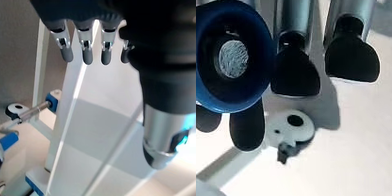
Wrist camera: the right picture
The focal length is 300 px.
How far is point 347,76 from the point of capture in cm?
12.3

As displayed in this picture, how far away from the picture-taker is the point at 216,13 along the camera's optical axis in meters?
0.084

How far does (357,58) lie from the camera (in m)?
0.124

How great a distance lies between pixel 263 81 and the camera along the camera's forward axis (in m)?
0.105

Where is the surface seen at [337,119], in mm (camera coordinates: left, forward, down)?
(-97, 683, 49)

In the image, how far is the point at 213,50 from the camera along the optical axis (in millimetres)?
84

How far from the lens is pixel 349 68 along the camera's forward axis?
123 millimetres

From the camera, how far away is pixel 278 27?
145 mm

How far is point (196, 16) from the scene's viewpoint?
81 millimetres

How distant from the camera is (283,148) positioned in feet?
2.516
